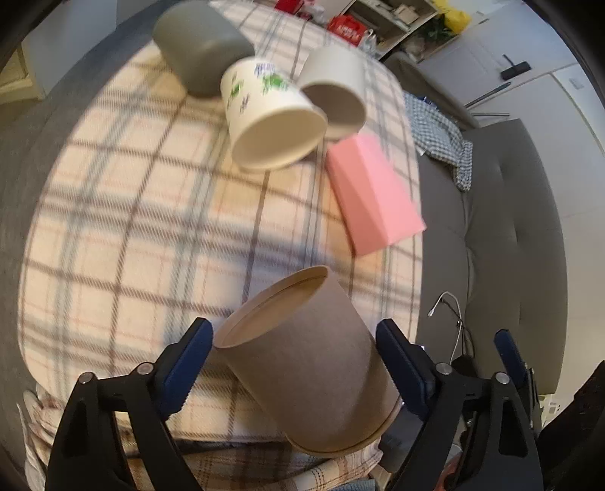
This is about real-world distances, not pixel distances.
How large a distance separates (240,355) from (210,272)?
78 millimetres

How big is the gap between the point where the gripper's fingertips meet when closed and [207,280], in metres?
0.066

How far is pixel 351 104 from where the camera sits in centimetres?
16.5

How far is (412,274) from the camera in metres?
0.246

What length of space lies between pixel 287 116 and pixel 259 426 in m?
0.228

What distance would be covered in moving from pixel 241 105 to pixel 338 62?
0.118 metres

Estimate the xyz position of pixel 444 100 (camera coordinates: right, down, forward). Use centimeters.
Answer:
(68.6, -71.8, 70.1)

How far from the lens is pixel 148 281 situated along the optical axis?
0.439 ft

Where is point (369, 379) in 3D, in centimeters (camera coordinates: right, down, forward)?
(3.6, 5.7, 9.5)

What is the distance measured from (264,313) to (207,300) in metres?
0.044

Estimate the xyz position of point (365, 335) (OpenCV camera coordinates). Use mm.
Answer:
(35, 38, 105)

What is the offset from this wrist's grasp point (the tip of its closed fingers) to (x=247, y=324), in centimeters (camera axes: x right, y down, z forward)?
(-2.7, 0.4, 0.2)

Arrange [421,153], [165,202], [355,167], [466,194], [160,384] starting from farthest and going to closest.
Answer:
1. [466,194]
2. [421,153]
3. [355,167]
4. [165,202]
5. [160,384]

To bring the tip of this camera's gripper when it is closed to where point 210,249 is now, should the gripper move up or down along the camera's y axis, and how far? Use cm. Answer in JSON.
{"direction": "up", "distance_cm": 4.1}

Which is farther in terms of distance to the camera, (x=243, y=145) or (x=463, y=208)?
(x=463, y=208)

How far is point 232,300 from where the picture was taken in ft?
0.519

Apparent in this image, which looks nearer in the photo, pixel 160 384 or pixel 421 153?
pixel 160 384

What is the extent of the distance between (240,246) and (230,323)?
58 mm

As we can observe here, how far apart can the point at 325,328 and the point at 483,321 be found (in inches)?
34.22

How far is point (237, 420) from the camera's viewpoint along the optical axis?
14.4 cm

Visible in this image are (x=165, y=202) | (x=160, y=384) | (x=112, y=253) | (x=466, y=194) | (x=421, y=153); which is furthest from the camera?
(x=466, y=194)

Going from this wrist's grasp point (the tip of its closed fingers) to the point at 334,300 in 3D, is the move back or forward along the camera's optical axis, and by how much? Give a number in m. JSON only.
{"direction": "back", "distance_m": 0.030}

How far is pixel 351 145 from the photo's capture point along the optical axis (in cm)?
17.0

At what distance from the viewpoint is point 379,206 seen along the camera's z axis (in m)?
0.161

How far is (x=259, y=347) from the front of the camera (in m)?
0.088

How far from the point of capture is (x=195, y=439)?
0.126 metres

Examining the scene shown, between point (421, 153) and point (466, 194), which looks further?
point (466, 194)
